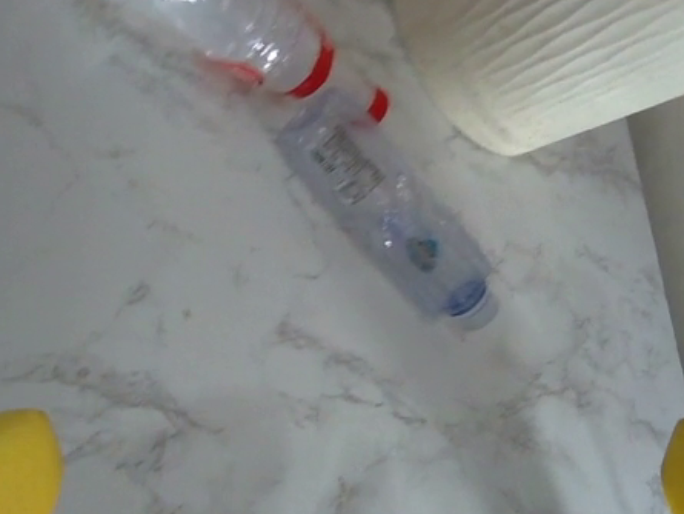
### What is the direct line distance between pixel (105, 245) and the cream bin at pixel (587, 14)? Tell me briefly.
It's about 329 mm.

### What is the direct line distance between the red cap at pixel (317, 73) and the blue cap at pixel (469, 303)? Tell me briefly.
It's about 174 mm.

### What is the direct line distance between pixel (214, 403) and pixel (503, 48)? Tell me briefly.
It's about 318 mm.

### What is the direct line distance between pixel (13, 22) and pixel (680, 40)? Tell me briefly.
It's about 385 mm.

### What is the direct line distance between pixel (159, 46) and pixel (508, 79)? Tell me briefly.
It's about 253 mm.

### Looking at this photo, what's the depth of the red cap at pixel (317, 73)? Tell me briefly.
Approximately 357 mm.

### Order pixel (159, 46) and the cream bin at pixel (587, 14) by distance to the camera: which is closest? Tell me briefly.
The closer one is pixel (159, 46).

